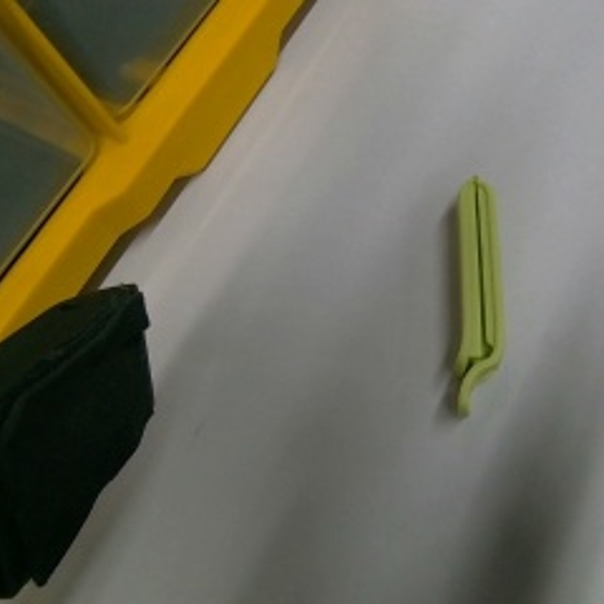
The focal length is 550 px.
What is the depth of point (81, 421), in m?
0.073
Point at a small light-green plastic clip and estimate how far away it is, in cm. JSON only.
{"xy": [481, 293], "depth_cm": 14.5}
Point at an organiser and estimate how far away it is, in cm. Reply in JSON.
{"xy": [36, 139], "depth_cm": 14.1}
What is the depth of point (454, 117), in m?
0.178
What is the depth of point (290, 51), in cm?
19.7
